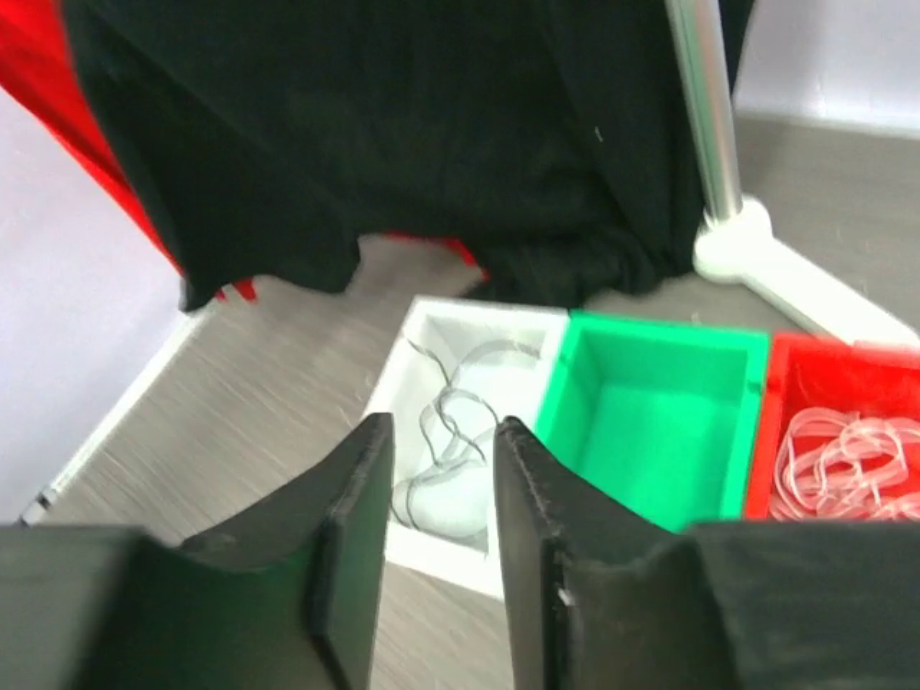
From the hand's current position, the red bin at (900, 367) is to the right.
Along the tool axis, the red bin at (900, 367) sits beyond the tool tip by 0.117 m.
